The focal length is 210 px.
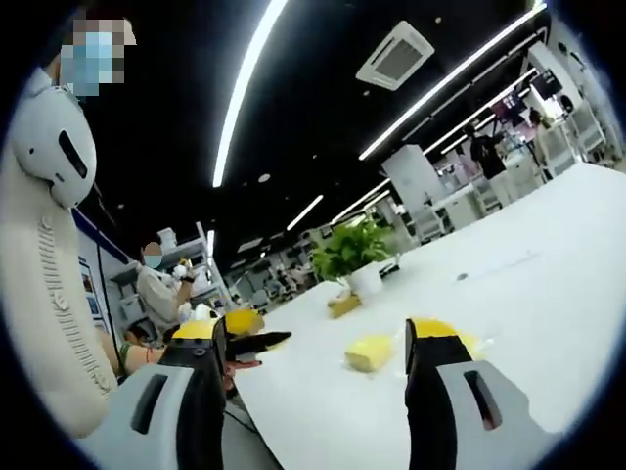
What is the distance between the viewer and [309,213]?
17.925 feet

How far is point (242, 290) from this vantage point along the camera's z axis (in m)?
5.32

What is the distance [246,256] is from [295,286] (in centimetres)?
159.3

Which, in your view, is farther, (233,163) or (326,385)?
(233,163)

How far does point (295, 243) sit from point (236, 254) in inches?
68.17

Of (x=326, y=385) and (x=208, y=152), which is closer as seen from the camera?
(x=326, y=385)

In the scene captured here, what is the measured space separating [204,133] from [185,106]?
19.82 inches

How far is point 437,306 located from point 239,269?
5667 millimetres

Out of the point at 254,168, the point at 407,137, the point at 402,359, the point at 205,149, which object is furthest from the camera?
the point at 407,137

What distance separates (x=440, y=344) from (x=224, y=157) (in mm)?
2742

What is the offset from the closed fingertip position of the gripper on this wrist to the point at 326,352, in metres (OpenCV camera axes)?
(0.023, 0.288, 0.390)

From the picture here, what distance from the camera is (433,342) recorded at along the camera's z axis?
72 mm

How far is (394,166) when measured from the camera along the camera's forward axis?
517.8 cm

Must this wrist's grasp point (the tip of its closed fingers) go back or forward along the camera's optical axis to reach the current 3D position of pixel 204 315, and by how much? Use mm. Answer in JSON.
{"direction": "forward", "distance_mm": 176}

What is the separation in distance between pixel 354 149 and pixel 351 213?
188.8 cm

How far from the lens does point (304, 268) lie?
525.5 centimetres

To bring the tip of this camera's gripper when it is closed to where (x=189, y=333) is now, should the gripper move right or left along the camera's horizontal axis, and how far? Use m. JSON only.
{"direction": "left", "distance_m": 0.077}

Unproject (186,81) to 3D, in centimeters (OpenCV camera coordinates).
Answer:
(-115.0, -134.8, 121.8)

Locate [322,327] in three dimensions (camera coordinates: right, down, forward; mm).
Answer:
(32, 377, 753)

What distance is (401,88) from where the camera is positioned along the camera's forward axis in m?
2.47

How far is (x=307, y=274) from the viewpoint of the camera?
5.24 meters

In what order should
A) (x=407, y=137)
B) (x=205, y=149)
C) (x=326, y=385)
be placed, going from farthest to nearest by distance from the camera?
(x=407, y=137) > (x=205, y=149) > (x=326, y=385)

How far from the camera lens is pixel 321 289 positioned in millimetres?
1684

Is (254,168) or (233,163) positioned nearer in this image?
(233,163)

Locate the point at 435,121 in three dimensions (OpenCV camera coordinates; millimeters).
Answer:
(3314, -2994, 4344)

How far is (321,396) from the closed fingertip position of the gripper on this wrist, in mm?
329

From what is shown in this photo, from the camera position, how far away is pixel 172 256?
2.18m
